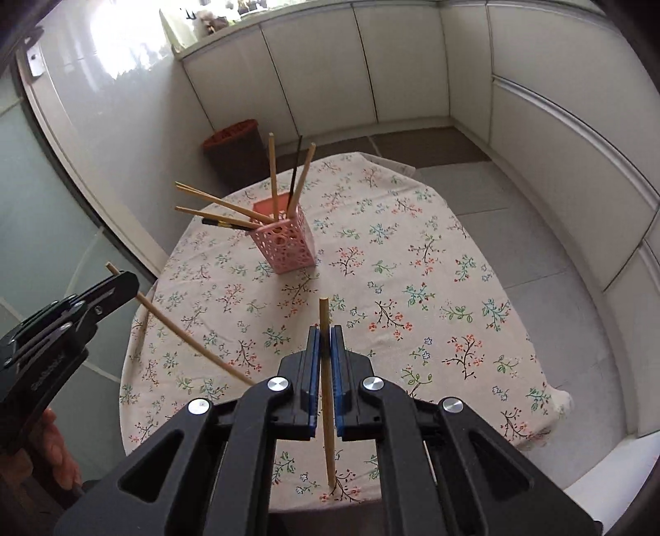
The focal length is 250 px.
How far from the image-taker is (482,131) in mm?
816

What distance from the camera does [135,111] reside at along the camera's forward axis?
52.5cm

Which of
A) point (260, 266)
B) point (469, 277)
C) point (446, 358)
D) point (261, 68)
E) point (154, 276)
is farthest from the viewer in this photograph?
point (261, 68)

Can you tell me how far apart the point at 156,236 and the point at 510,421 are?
911 mm

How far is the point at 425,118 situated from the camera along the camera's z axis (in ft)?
3.547

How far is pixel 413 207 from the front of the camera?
1.402 ft

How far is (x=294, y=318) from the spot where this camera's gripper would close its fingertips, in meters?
0.228

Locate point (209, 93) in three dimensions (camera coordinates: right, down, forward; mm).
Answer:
(-554, -853, 897)

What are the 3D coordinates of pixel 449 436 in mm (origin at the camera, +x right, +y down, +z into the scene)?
(34, 45, 53)

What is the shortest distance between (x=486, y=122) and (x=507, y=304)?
35.44 inches

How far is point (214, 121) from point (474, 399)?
140.5 centimetres

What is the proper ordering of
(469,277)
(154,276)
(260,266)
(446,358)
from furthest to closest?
(154,276) → (260,266) → (469,277) → (446,358)

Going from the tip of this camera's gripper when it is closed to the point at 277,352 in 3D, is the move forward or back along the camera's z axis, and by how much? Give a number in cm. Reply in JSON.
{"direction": "forward", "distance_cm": 19.7}

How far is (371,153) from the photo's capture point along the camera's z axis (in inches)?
42.34

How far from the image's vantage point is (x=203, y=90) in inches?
34.51

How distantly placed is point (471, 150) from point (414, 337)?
1082 mm

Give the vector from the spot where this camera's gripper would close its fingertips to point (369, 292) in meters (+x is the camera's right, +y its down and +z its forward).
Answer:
(0.059, -0.009, 0.219)

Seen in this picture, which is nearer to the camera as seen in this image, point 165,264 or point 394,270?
point 394,270

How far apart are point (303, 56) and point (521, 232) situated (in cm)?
111.1

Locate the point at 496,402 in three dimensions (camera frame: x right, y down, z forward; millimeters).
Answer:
(195, 149, 214)

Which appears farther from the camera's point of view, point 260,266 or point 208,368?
point 260,266

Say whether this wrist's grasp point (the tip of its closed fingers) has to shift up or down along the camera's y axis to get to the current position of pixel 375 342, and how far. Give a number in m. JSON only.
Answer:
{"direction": "down", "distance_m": 0.050}

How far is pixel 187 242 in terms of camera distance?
0.545 m

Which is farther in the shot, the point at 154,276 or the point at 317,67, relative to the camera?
the point at 317,67

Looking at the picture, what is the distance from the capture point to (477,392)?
0.753ft

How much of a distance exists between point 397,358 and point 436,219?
0.246 meters

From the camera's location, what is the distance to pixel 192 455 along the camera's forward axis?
0.138ft
